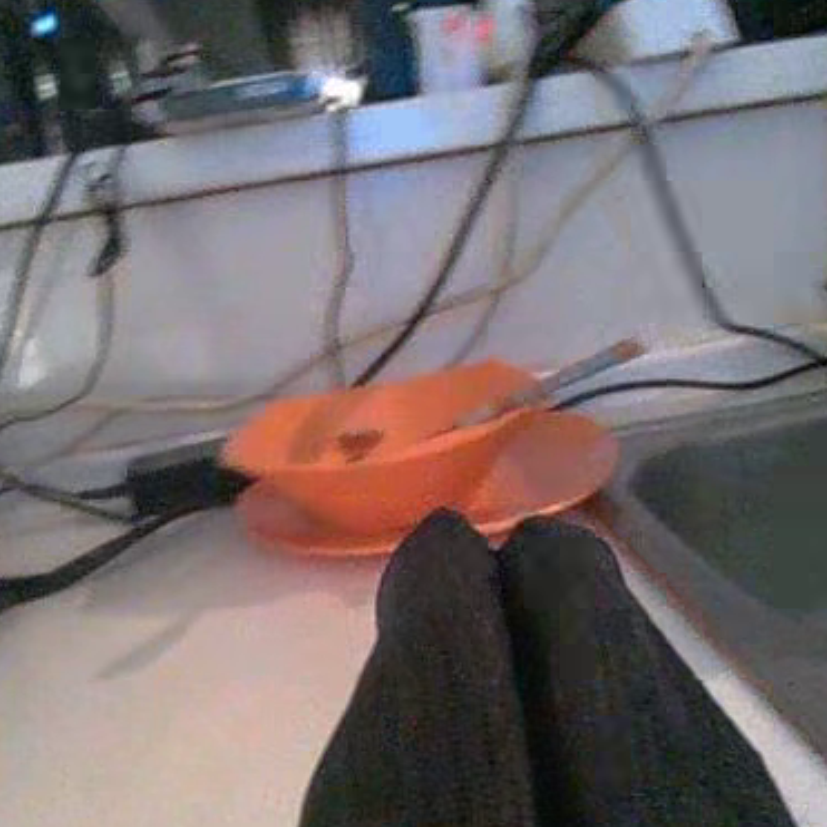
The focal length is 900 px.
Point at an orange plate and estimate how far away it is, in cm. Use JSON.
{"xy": [558, 462], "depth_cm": 53.8}
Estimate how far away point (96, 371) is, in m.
0.64
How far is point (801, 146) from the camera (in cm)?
63.4
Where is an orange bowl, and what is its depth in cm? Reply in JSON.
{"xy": [424, 466], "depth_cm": 43.2}
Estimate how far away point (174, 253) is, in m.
0.62
